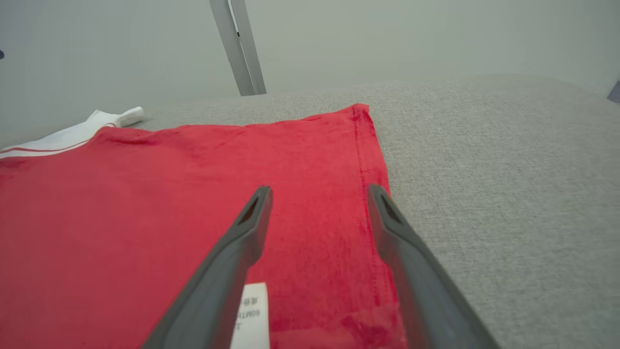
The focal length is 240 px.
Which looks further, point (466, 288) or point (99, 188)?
point (99, 188)

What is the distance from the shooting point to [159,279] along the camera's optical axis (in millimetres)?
132

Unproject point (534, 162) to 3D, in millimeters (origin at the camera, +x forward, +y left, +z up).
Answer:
(171, -165, 8)

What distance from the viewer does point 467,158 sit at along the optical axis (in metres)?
0.179

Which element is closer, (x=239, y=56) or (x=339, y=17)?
(x=339, y=17)

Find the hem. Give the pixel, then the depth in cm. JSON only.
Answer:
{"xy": [370, 149], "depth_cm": 18.9}

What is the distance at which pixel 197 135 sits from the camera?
23.0 cm

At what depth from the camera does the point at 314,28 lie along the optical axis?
21.01 inches

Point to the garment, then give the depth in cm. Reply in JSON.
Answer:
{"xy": [146, 204], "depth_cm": 17.6}

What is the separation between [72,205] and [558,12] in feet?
2.887

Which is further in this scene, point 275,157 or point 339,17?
point 339,17

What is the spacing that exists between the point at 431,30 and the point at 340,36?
205mm

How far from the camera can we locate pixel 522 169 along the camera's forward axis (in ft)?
0.544

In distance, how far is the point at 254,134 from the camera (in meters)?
0.225

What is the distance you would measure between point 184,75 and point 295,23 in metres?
0.322

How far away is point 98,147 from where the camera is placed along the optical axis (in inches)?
9.81

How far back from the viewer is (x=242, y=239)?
0.078 m

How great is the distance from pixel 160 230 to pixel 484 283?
0.622ft

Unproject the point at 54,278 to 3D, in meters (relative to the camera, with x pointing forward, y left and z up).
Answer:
(0.139, 0.158, -0.065)
